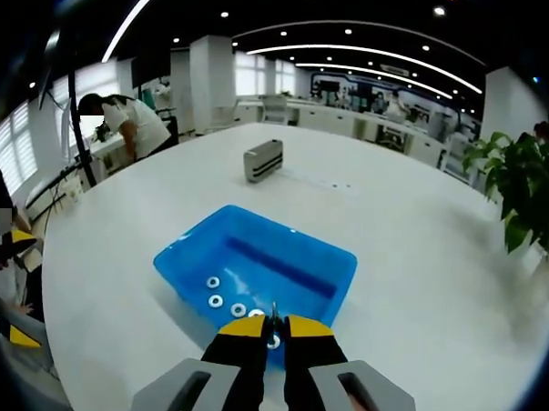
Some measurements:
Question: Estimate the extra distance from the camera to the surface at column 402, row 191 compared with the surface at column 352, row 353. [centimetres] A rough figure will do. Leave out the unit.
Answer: 28

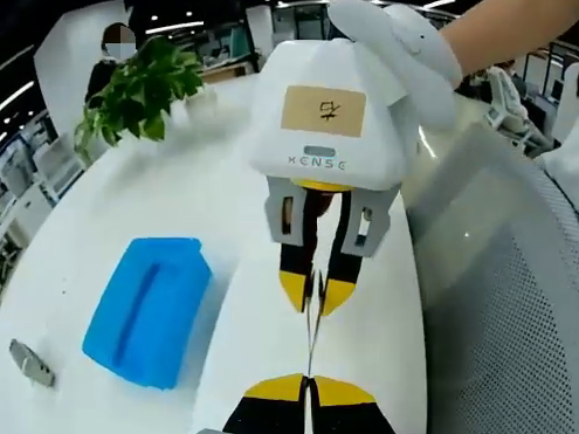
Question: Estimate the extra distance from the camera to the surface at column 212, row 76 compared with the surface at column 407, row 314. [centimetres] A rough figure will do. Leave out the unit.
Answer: 175

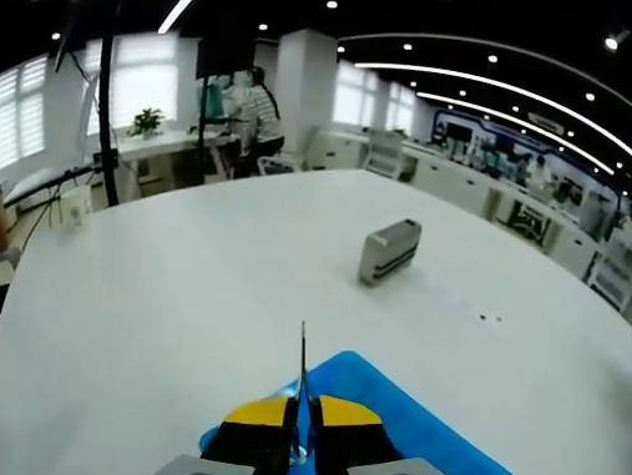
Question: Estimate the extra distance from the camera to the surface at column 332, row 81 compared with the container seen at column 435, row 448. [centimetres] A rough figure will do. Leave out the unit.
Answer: 383

